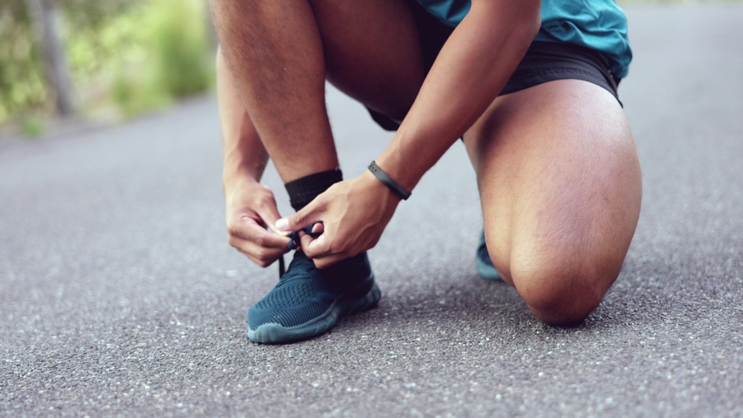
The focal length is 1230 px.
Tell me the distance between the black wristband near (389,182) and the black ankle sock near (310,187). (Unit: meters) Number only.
0.17
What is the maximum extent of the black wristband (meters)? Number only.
0.07
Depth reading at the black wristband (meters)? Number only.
1.72
